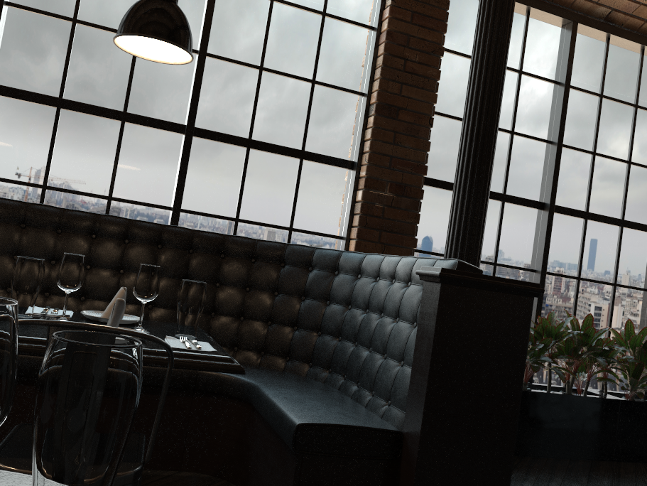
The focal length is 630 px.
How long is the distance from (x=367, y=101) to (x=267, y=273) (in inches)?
64.2

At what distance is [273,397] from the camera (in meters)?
2.73

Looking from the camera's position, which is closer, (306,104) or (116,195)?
(116,195)

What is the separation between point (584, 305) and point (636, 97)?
1889 mm

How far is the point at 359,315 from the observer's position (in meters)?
3.25

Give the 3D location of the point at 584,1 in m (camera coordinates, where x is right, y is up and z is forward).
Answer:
(2.13, 1.97, 5.10)

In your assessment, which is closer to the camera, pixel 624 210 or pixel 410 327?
pixel 410 327

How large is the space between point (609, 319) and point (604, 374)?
64cm

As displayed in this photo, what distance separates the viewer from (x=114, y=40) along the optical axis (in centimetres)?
227

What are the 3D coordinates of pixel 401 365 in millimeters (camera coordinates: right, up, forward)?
(334, -524, 2700)

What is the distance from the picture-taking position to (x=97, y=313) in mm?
2569

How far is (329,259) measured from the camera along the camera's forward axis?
357cm

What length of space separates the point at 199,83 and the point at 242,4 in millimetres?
672

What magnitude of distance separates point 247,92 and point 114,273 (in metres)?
1.61

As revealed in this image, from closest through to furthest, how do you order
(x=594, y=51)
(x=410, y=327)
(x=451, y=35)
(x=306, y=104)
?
(x=410, y=327)
(x=306, y=104)
(x=451, y=35)
(x=594, y=51)

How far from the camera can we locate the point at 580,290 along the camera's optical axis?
5.29 metres

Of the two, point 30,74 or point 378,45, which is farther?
point 378,45

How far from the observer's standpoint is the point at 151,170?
163 inches

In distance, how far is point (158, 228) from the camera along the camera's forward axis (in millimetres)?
3634

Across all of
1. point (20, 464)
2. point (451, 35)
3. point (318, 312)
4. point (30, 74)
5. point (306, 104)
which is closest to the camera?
point (20, 464)

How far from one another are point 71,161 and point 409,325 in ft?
8.16

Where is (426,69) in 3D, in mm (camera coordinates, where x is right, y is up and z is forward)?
(753, 1270, 4577)

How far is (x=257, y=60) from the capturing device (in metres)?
4.38
